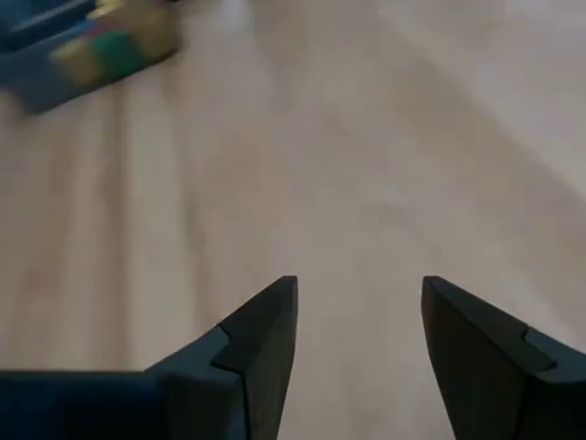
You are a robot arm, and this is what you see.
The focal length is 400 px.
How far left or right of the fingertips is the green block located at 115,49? Left 21.0 centimetres.
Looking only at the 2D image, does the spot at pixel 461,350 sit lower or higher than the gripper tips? Lower.
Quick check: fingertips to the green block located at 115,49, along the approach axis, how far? 31.7 centimetres.
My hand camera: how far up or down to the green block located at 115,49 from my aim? Up 7.9 centimetres.
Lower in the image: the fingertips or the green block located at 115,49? The fingertips.
